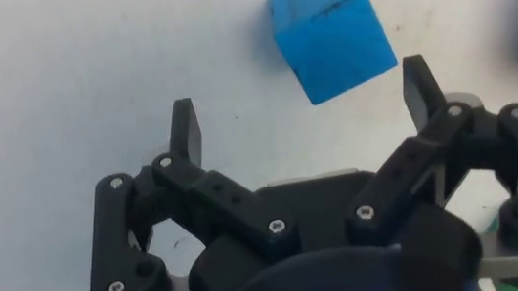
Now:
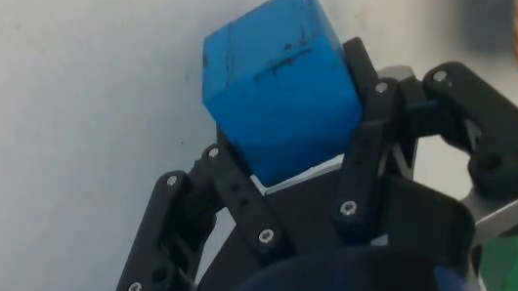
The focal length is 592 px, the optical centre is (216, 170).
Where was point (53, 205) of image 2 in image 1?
[98, 163]
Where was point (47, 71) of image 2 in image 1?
[125, 34]
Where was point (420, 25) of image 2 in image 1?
[481, 35]
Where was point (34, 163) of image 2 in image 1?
[90, 121]
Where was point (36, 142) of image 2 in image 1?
[97, 100]
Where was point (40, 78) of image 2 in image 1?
[117, 39]
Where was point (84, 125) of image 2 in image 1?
[148, 90]
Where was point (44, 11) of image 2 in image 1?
out of view
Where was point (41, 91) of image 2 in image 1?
[115, 52]
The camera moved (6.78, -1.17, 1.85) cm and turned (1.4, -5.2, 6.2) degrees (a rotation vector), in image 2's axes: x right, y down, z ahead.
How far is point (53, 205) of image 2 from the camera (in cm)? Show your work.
Match in image 1: (98, 163)
Lens distortion: small
With the camera's turn undone = (98, 163) rotated by (-1.4, 5.2, -6.2) degrees = (154, 187)
Disparity in x = 154 − 53 = 101 px
Pixels from centre = 154 − 216 = -62 px
Depth = (focal length × move right − pixels from centre × move ahead) ÷ disparity = (592 × 6.78 − (-62) × 1.85) ÷ 101 = (4013.76 − (-114.7)) ÷ 101 = 4128.46 ÷ 101 = 40.9 cm
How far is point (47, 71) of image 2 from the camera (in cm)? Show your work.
Match in image 1: (125, 34)
Lens distortion: small
With the camera's turn undone = (125, 34) rotated by (-1.4, 5.2, -6.2) degrees = (167, 58)
Disparity in x = 167 − 47 = 120 px
Pixels from centre = 167 − 216 = -49 px
Depth = (focal length × move right − pixels from centre × move ahead) ÷ disparity = (592 × 6.78 − (-49) × 1.85) ÷ 120 = (4013.76 − (-90.65)) ÷ 120 = 4104.41 ÷ 120 = 34.2 cm
